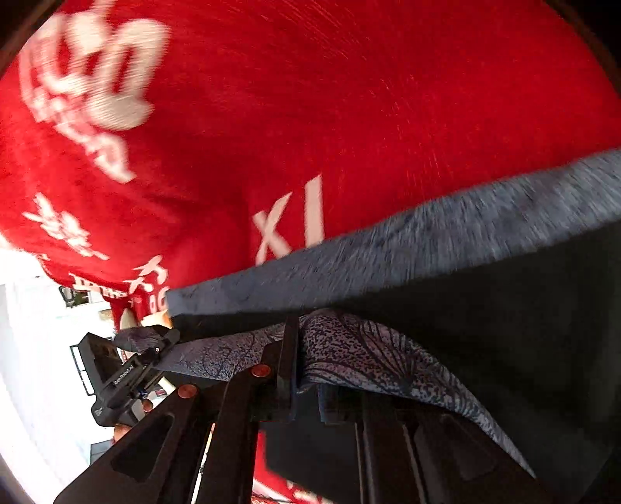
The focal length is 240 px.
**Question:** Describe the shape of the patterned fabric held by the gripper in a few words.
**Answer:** Long, curved strip

**Question:** Can you see whether the patterned waistband at 360,349 or the spot at pixel 189,144 is farther from the camera?
**Answer:** spot at pixel 189,144

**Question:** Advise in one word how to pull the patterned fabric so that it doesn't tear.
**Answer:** Gently

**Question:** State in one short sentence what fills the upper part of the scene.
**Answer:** A large red fabric with white printed markings fills the upper part of the scene.

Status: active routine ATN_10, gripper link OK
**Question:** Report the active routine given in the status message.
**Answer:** The active routine is ATN_10.

